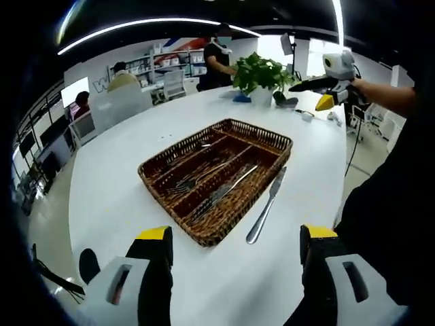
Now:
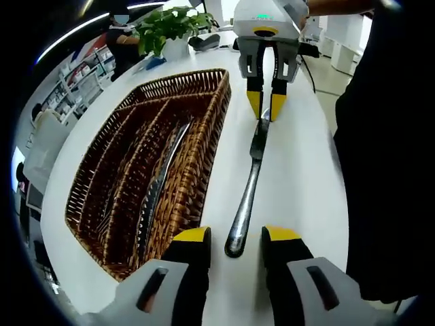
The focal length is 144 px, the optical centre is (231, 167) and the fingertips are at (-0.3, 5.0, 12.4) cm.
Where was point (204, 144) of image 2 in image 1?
[263, 182]
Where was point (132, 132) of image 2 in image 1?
[218, 150]
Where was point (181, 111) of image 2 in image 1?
[255, 155]
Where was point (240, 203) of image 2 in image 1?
[259, 217]
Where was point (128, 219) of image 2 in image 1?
[197, 196]
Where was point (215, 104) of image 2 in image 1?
[278, 162]
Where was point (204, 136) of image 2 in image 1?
[265, 178]
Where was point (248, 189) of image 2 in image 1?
[265, 211]
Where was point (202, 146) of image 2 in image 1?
[261, 182]
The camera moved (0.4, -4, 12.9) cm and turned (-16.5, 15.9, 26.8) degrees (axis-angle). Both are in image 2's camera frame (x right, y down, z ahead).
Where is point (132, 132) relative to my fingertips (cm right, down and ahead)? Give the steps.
In image 1: (218, 150)
Lens distortion: too large to triangulate
Estimated depth: about 21.5 cm
Right of the camera: about -18.5 cm
Down from the camera: about -6.6 cm
From the fingertips = (right, down, depth) - fingertips = (-18.5, -6.6, 21.5) - (-0.3, 5.0, 12.4) = (-18.2, -11.6, 9.1) cm
Would the fingertips close on that exact spot? no
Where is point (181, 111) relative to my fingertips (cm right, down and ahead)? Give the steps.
In image 1: (255, 155)
Lens distortion: too large to triangulate
Estimated depth: about 21.8 cm
Right of the camera: about -8.4 cm
Down from the camera: about -9.5 cm
From the fingertips = (right, down, depth) - fingertips = (-8.4, -9.5, 21.8) - (-0.3, 5.0, 12.4) = (-8.1, -14.5, 9.4) cm
Would the fingertips close on that exact spot? no
